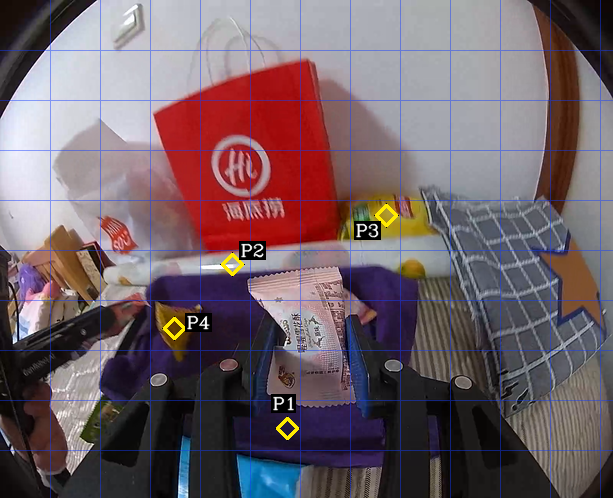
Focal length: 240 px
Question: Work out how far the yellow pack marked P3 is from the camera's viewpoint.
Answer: approx. 33.6 centimetres

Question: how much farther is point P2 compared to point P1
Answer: approx. 14.4 centimetres

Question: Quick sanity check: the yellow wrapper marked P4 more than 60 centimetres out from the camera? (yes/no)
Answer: no

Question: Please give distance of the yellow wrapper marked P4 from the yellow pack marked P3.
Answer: approx. 32.4 centimetres

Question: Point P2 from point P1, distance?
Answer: approx. 21.9 centimetres

